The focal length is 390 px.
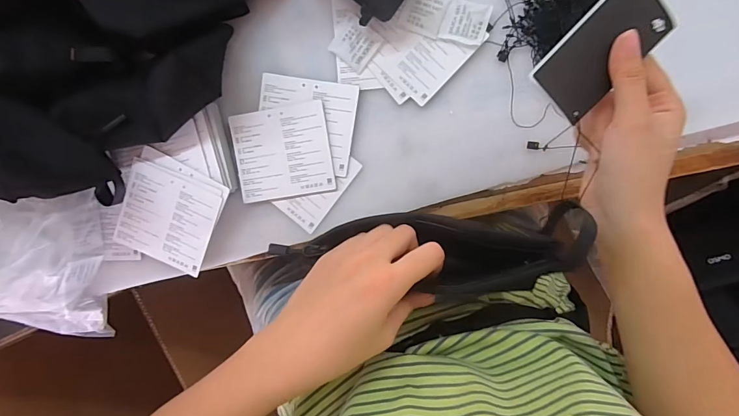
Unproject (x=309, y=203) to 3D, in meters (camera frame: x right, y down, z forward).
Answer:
(-0.061, -0.004, 0.402)

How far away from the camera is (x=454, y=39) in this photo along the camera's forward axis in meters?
0.37

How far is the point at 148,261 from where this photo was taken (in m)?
0.43

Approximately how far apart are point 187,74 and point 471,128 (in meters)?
0.26

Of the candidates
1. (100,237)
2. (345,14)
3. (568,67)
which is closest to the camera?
(568,67)

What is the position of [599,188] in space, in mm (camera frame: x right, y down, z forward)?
(164, -14, 278)

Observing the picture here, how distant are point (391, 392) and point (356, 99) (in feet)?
0.85

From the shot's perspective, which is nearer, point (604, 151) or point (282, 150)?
point (604, 151)

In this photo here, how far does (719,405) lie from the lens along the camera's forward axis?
10.61 inches

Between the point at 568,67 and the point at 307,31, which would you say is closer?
the point at 568,67

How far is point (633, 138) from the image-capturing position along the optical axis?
9.93 inches

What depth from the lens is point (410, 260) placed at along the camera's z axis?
10.11 inches

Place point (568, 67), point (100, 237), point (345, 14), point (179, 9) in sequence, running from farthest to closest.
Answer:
point (100, 237) > point (345, 14) > point (179, 9) > point (568, 67)

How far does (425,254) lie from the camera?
26.0 cm

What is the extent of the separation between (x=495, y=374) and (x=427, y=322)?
68mm

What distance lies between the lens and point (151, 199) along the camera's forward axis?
399 mm

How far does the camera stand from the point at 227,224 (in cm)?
40.5

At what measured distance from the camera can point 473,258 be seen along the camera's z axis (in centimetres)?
29.3

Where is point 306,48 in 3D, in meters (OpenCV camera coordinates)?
(-0.062, -0.157, 0.384)

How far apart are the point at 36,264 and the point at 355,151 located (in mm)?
334

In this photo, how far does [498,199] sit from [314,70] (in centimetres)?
22.3

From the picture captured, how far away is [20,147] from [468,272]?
0.39 meters

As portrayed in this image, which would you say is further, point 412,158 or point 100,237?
point 100,237
